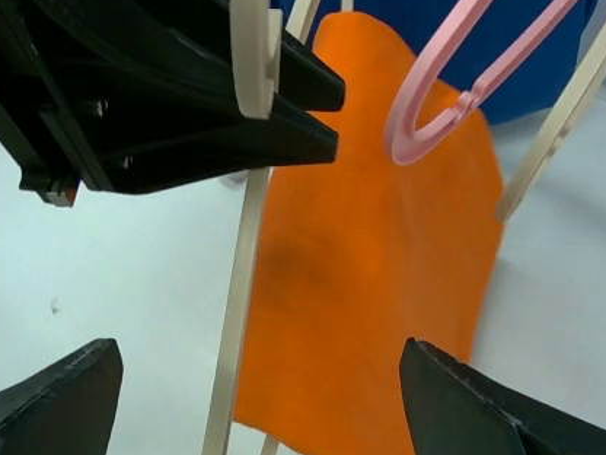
Camera distance of the spot at (278, 372)?
A: 0.150 m
B: 0.243 m
C: 0.636 m
D: 0.393 m
B
Which sits in front relative to the camera, the spot at (380, 32) or the spot at (589, 358)?
A: the spot at (380, 32)
B: the spot at (589, 358)
A
Less than 0.8 m between the lens and the spot at (139, 387)?
A: No
B: Yes
B
Q: distance between the spot at (213, 207) and the spot at (380, 32)?
A: 0.175 m
B: 0.087 m
C: 0.350 m
C
